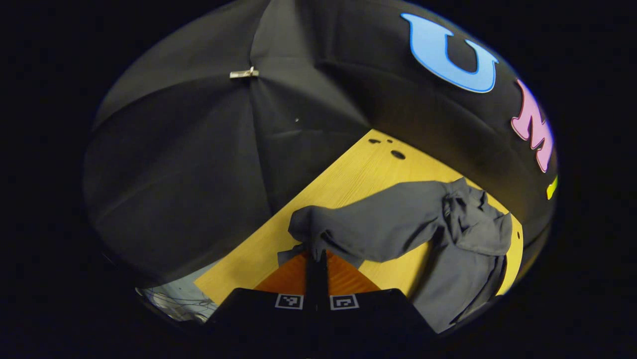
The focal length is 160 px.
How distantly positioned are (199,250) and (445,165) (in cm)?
114.9

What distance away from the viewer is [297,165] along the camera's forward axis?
675 millimetres

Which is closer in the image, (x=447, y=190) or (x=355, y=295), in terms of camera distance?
(x=355, y=295)

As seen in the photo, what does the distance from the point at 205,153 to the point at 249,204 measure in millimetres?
333

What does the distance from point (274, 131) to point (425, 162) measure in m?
0.568

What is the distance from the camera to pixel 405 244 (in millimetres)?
237

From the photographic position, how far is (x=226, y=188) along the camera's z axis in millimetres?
535

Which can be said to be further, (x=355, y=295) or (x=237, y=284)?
(x=237, y=284)

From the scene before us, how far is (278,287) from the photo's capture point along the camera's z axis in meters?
0.080

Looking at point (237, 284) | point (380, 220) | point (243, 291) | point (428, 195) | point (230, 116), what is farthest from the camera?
point (230, 116)

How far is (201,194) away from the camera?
45.8 centimetres

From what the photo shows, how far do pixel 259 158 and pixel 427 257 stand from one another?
0.630m

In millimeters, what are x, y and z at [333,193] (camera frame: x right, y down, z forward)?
(31, 24, 325)

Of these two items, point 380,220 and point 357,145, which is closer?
point 380,220

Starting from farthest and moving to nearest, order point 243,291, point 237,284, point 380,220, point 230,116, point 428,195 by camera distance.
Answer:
1. point 230,116
2. point 428,195
3. point 380,220
4. point 237,284
5. point 243,291

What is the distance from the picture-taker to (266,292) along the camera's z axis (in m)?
0.068

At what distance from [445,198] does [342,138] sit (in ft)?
1.538

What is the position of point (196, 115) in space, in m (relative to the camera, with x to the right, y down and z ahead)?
(-0.356, -0.224, 0.324)

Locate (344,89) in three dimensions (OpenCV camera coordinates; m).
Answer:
(0.097, -0.395, 0.488)

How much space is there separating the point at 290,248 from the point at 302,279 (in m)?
0.140

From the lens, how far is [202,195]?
1.509 ft

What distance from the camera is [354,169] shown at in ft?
1.296

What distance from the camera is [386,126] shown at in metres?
0.547
